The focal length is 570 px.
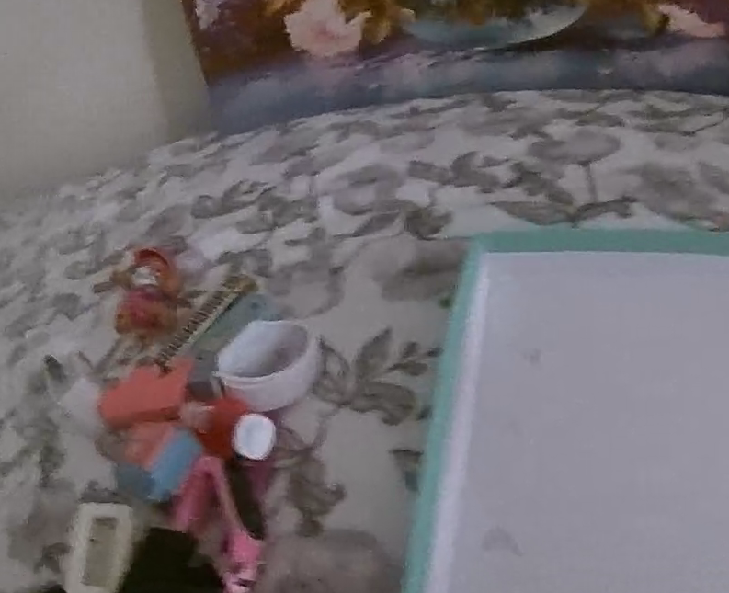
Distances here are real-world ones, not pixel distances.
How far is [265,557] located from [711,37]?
0.529 m

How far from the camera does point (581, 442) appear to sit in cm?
22.4

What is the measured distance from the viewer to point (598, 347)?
25.8cm

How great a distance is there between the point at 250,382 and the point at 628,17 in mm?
435

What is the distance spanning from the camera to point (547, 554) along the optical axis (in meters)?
0.193

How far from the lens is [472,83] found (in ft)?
1.696

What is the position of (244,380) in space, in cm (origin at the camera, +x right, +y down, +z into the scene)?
(-6.1, 4.0, 28.0)

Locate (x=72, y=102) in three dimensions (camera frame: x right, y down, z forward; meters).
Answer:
(-0.431, -0.303, 0.714)

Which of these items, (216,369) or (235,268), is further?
(235,268)

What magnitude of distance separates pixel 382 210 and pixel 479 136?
0.116m

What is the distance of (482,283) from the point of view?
304mm

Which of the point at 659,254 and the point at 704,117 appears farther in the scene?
the point at 704,117

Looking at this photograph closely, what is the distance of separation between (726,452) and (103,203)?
2.182 feet

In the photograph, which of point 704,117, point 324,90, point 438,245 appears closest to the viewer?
point 438,245

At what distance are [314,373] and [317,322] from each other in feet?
0.148

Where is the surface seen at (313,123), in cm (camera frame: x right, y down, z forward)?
(-5.8, -18.0, 57.0)

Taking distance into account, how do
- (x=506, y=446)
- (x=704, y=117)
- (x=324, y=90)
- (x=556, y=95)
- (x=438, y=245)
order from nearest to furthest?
(x=506, y=446) → (x=438, y=245) → (x=704, y=117) → (x=556, y=95) → (x=324, y=90)

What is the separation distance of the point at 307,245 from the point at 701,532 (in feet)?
1.009

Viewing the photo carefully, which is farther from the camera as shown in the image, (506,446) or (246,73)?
(246,73)

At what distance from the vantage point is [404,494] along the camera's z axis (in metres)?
0.236

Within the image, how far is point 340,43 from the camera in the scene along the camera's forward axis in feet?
1.748

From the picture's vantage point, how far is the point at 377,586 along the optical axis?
209 millimetres

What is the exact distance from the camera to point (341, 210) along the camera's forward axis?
0.419m
